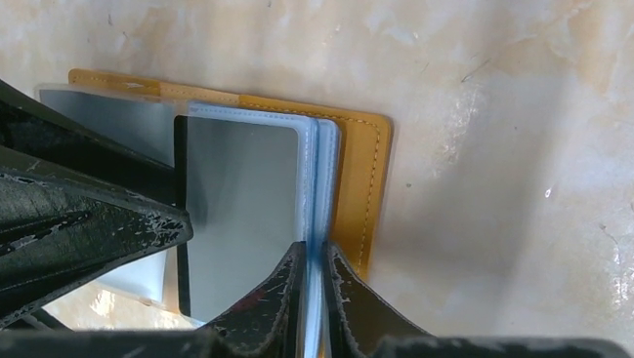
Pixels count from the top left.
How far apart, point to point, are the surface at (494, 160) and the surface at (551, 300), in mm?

It comes to 45 millimetres.

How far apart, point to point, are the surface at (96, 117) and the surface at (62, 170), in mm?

It comes to 64 millimetres.

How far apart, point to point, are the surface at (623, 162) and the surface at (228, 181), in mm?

It comes to 126 millimetres.

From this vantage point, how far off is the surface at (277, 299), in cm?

Maybe 9.1 centimetres.

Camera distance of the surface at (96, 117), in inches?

Roughly 7.5 inches.

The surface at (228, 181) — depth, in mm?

It's roughly 160 millimetres from the lens.

